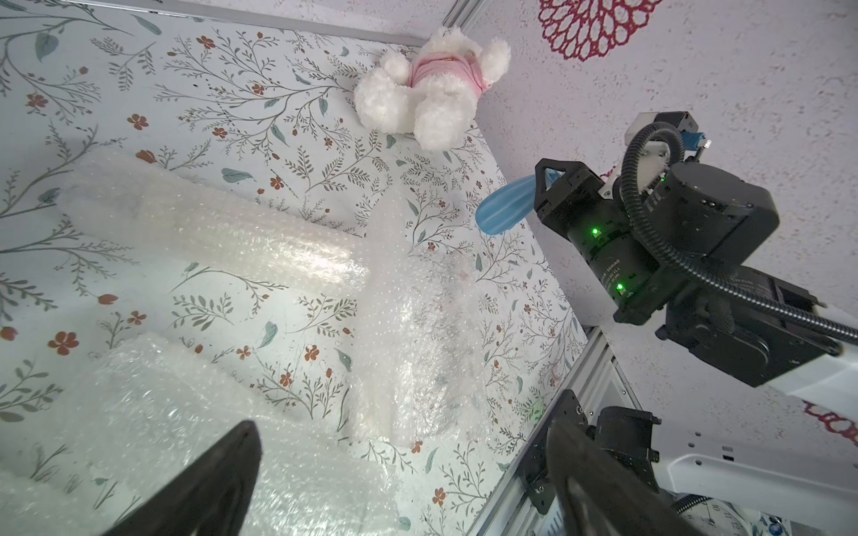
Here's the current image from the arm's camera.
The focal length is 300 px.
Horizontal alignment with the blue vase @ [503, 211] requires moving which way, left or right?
Right.
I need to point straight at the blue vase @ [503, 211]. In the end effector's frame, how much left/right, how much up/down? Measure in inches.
Right: 5.2 inches / down: 1.4 inches.
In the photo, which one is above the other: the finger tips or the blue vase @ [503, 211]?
The blue vase @ [503, 211].
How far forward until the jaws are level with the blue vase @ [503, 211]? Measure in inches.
13.3 inches.
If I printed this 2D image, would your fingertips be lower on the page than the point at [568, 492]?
No.
